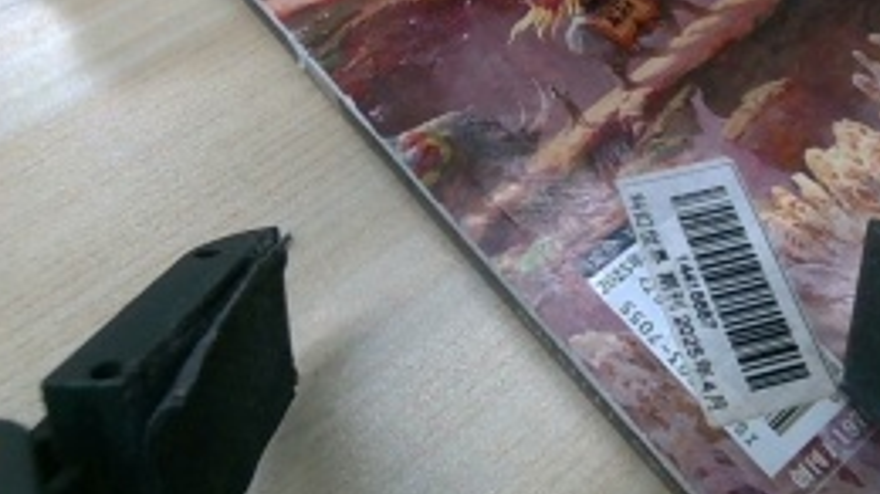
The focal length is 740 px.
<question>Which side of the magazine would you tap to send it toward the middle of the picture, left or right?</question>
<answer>right</answer>
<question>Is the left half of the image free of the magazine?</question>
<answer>yes</answer>
